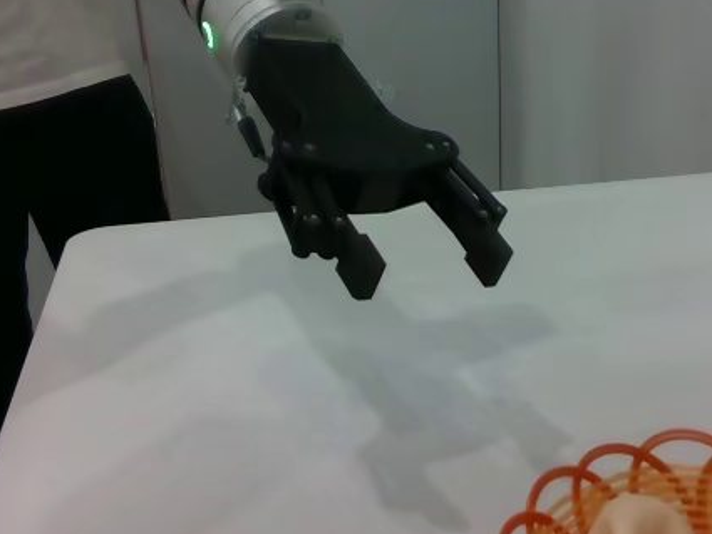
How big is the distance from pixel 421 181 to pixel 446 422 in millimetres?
121

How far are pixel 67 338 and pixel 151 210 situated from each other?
803 millimetres

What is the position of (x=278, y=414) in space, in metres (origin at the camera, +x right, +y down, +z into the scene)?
(-0.038, 0.074, 0.516)

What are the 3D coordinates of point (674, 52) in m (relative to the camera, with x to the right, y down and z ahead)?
(0.395, -0.266, 1.230)

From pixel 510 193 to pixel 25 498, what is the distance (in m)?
0.478

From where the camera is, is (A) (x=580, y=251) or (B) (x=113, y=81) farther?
(B) (x=113, y=81)

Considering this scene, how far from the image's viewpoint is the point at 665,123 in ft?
4.190

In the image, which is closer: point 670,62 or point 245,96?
point 245,96

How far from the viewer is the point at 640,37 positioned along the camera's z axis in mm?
1314

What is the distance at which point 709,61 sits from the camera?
1.151 m

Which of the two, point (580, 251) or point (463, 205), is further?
point (580, 251)

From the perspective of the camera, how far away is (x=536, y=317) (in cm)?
60.8

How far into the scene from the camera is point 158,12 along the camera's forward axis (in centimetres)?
185.5

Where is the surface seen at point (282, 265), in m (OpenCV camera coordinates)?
(-0.050, -0.001, 0.696)

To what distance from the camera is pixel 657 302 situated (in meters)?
0.622

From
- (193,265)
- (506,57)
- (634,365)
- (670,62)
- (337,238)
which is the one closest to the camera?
(337,238)

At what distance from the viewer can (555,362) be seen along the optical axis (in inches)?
21.87

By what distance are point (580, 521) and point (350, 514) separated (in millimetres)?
114

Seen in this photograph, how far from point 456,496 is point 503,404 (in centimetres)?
8.2

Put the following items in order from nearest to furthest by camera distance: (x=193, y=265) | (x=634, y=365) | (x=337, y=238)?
(x=337, y=238), (x=634, y=365), (x=193, y=265)

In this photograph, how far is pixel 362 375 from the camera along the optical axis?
549 millimetres

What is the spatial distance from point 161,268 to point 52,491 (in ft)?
0.824

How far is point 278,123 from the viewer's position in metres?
0.458
